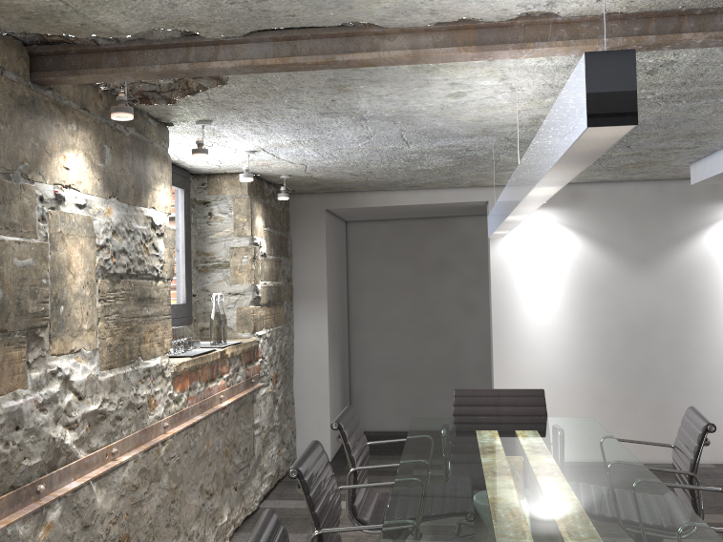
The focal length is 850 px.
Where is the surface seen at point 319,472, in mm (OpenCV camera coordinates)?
(-143, 686, 2885)

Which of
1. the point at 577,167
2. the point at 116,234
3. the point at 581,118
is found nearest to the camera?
the point at 581,118

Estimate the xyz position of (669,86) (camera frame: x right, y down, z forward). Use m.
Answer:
(1.20, -0.72, 3.34)

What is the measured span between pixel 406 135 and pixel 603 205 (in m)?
2.83

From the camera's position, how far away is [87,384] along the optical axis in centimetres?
289

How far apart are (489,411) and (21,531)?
103 inches

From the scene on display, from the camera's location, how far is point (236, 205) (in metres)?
5.45

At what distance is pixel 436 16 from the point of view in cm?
237

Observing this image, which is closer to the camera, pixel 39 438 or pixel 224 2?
pixel 224 2

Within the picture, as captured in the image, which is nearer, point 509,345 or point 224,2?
point 224,2

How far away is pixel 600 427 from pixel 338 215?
3.83 metres

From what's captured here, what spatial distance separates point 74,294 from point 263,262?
294 centimetres

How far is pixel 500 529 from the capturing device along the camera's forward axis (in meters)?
2.40

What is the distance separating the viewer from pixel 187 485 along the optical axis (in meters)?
4.00

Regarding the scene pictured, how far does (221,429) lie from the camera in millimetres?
4581

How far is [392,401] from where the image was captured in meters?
8.07

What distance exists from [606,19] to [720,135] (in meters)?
2.42

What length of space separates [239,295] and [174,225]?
2.18ft

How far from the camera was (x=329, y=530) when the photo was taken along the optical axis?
8.51 ft

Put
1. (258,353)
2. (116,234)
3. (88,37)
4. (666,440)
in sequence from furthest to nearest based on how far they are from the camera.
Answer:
(666,440) → (258,353) → (116,234) → (88,37)

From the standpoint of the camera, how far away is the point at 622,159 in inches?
211

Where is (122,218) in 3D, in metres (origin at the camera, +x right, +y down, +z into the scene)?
(-0.92, -0.20, 3.23)

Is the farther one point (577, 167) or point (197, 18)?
point (197, 18)
